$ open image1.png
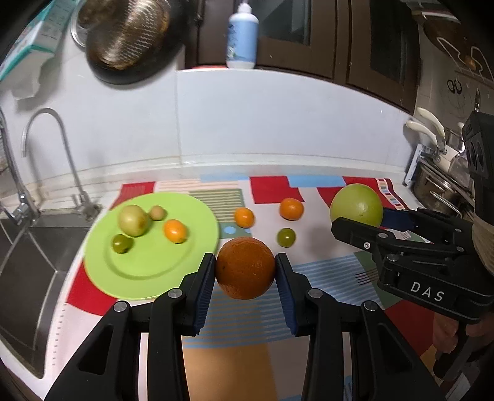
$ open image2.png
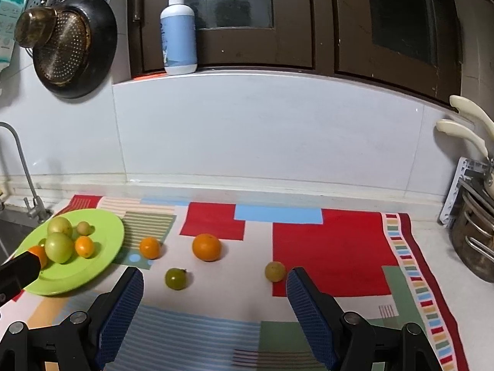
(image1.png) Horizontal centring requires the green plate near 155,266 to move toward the right.
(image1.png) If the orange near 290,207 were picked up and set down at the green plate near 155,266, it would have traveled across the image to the left.
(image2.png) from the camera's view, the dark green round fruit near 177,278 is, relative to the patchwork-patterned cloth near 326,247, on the left.
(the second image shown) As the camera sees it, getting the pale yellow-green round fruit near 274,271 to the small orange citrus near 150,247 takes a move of 6.6 in left, 0.9 in up and 1.8 in forward.
